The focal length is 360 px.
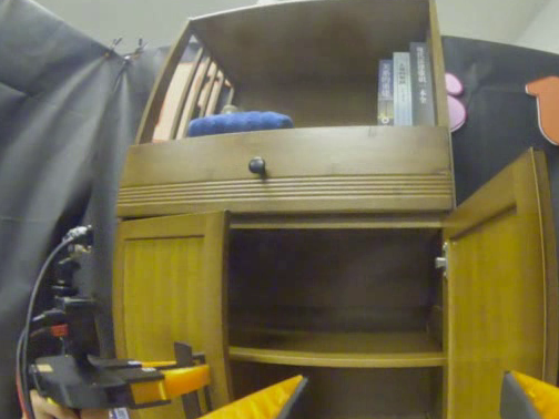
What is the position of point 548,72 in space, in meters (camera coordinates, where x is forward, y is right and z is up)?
(0.878, 0.853, 0.569)

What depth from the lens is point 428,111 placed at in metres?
0.60

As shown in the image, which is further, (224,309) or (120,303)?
(120,303)

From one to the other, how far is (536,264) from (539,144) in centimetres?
92.1

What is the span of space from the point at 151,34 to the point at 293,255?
109.71 inches

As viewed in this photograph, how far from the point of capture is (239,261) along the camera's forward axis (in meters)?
0.93

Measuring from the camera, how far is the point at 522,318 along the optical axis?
7.24 inches

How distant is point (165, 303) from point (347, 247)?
0.52 metres

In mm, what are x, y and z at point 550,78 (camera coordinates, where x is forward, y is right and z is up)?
(866, 849, 539)

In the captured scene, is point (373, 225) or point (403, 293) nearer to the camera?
point (373, 225)

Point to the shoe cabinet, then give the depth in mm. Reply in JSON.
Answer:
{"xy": [286, 170], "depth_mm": 526}

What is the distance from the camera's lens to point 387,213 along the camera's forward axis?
18.64 inches

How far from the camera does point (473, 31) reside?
2299 millimetres

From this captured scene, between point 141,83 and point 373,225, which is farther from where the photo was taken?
point 141,83

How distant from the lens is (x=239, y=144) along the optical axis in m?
0.56

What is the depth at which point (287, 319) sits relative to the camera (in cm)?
87.2

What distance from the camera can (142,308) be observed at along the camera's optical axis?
49.8cm

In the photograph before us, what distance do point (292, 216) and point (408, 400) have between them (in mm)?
618
